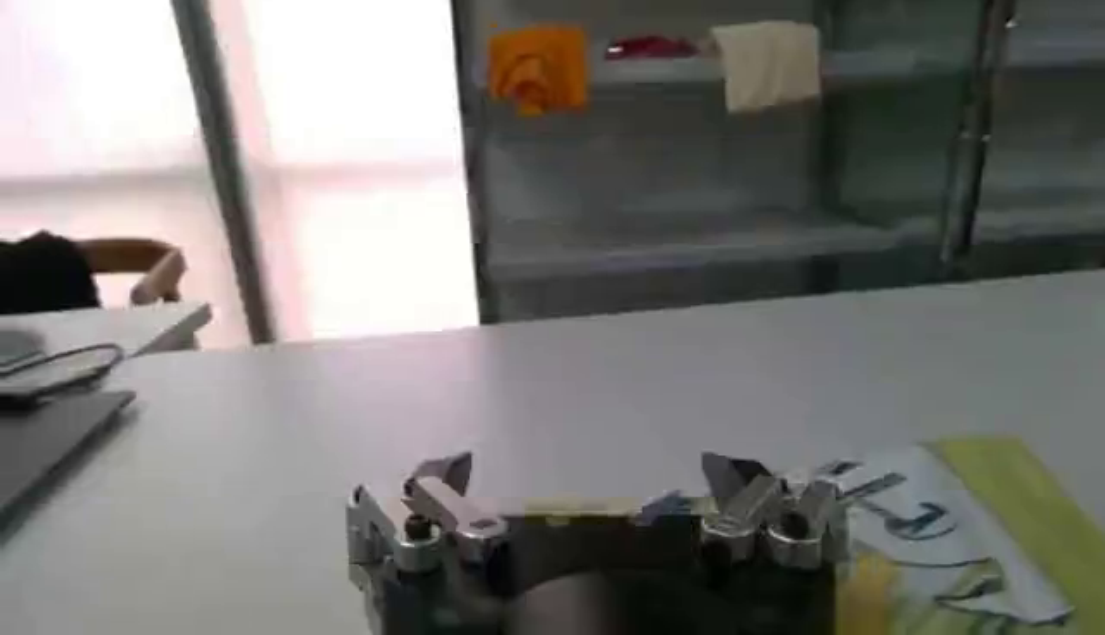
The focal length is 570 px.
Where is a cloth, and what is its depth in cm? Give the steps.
Location: (769, 49)
Edge pixels: (724, 70), (819, 60)
Span in the image = √((819 − 724)² + (70 − 60)²) = 96 px
True span ≈ 19.4 cm
Depth = focal length × true span / span in the image = 570 × 19.4 / 96 = 115.2 cm
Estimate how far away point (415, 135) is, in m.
1.594
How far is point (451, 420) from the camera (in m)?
0.424
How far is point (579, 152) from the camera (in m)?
1.460
